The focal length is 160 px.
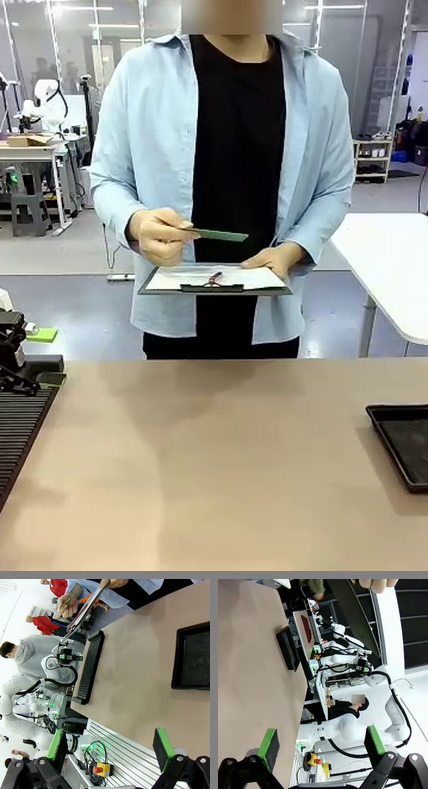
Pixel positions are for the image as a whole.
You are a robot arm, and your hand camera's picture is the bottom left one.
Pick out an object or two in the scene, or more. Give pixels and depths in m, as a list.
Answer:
- rack (89, 666): 1.017 m
- tray (195, 655): 0.388 m

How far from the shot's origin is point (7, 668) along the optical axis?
4.456 metres

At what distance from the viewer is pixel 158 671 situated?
52.0 centimetres

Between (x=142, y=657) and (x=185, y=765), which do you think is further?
(x=142, y=657)

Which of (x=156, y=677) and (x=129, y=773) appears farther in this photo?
(x=129, y=773)

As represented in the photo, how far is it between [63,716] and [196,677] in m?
1.948

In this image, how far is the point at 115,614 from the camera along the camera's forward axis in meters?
2.932

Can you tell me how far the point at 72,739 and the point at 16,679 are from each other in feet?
1.767

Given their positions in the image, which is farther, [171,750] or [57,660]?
[57,660]

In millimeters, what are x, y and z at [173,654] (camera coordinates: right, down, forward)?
(223, -97, 472)

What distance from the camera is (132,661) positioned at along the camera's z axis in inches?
26.02

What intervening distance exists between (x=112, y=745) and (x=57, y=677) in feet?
1.804

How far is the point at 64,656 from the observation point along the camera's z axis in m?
0.869

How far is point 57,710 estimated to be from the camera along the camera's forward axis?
2097mm

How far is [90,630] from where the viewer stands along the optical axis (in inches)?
159.12

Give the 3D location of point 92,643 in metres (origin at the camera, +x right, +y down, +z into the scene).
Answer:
(-0.091, -0.282, 1.083)

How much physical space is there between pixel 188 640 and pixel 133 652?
0.285 m

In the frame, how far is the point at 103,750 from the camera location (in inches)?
36.82
